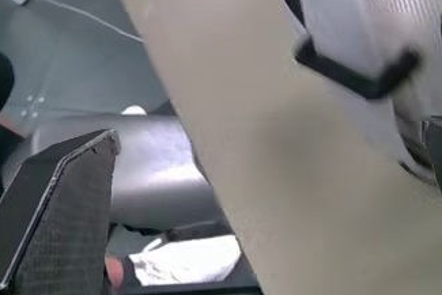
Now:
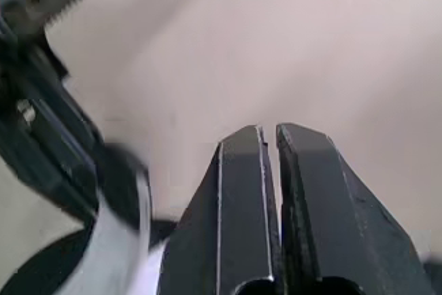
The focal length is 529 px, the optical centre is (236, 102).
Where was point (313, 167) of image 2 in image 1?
on the gripper
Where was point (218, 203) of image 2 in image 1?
on the gripper
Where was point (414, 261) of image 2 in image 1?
on the gripper
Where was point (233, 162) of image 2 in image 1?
on the gripper
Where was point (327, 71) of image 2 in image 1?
out of view
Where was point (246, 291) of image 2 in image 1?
on the gripper
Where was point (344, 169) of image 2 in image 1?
on the gripper
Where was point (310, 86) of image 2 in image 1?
out of view
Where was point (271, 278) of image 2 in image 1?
on the gripper
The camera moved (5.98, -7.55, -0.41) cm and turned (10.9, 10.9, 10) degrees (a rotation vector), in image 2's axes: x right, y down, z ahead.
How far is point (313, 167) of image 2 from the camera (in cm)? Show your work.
In image 1: it moves with the camera, so can't triangulate
Estimated depth ≈ 8.1 cm
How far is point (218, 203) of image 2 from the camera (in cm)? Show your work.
In image 1: it moves with the camera, so can't triangulate
Estimated depth ≈ 7.3 cm
